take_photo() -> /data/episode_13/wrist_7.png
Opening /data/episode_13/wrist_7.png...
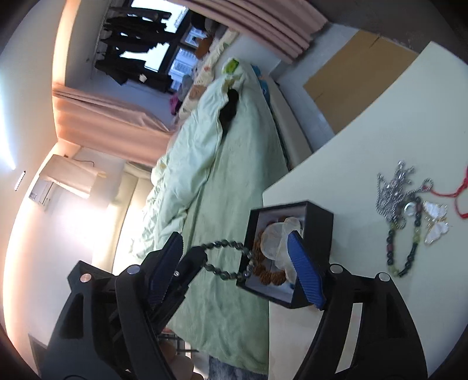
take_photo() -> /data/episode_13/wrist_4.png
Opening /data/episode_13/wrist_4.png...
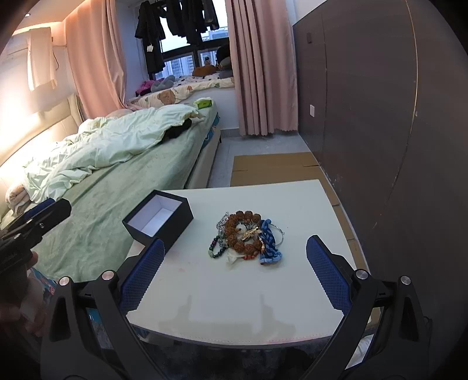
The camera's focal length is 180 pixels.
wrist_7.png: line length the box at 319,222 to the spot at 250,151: 34.7 centimeters
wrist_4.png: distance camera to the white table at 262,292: 24.5 centimeters
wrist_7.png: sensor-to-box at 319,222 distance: 18.4 centimeters
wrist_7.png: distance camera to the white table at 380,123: 16.6 centimeters
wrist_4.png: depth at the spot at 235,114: 179.3 centimeters
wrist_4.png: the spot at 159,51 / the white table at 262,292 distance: 258.7 centimeters
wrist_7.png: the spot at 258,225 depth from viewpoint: 26.6 centimeters
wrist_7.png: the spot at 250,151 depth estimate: 49.6 centimeters
